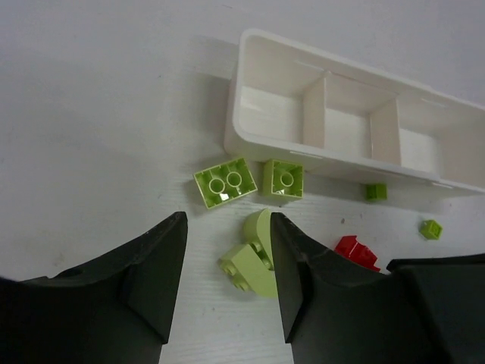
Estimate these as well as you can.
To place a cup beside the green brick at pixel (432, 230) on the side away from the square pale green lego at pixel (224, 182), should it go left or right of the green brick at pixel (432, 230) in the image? Right.
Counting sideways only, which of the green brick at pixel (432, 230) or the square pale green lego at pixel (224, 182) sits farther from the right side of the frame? The square pale green lego.
